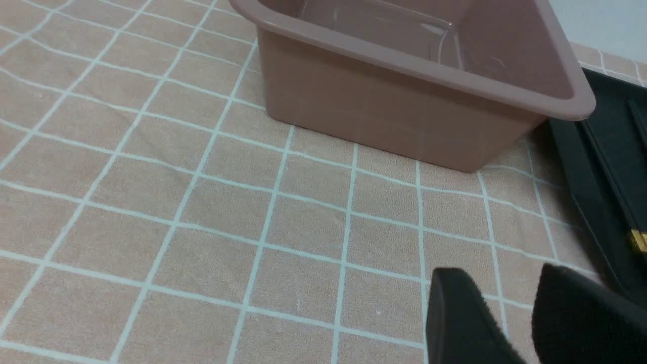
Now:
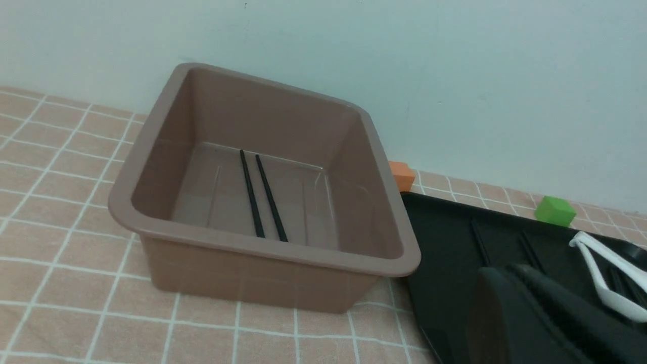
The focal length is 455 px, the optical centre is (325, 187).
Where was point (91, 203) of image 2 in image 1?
[202, 28]
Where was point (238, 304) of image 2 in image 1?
[356, 146]
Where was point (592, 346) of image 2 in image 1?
on the gripper
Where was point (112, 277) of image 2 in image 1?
[224, 100]
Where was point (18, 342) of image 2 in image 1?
[128, 144]
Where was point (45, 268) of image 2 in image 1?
[156, 80]
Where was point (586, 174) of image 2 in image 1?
out of view
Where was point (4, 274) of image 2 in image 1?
[115, 81]
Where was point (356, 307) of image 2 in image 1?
[488, 169]
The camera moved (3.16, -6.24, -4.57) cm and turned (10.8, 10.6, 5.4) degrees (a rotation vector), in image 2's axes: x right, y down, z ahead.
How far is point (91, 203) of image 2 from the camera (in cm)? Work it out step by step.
Same point in image 1: (202, 28)
Lens distortion: small
Without the rotation = (202, 28) rotated by (-10.8, -10.6, -5.4) degrees = (103, 128)
Disparity in y = 128 - 203 = -75 px
Pixels from centre = 128 - 187 = -59 px
Depth = (focal length × move down - pixels from centre × move ahead) / disparity = (455 × (-6.24) - (-59) × (-4.57)) / (-75) = (-2839.2 - 269.63) / (-75) = -3108.83 / (-75) = 41.5 cm
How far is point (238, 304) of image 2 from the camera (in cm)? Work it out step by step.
Same point in image 1: (356, 146)
Lens distortion: small
Without the rotation = (356, 146) rotated by (-10.8, -10.6, -5.4) degrees = (271, 233)
Disparity in y = 233 - 304 = -71 px
Pixels from centre = 233 - 187 = 46 px
Depth = (focal length × move down - pixels from centre × move ahead) / disparity = (455 × (-6.24) - 46 × (-4.57)) / (-71) = (-2839.2 - (-210.22)) / (-71) = -2628.98 / (-71) = 37.0 cm
